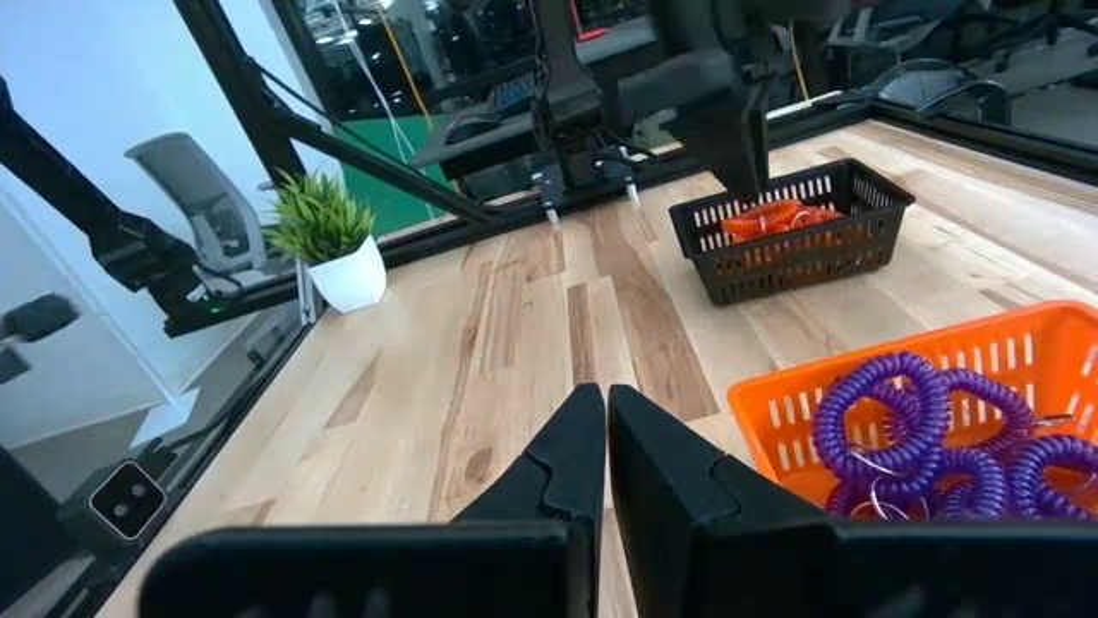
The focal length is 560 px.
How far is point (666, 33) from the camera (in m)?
0.323
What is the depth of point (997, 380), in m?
0.249
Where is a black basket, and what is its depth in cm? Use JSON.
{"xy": [832, 249], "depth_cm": 39.4}
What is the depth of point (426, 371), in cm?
48.7
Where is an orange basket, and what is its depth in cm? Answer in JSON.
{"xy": [1031, 345], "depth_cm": 24.3}
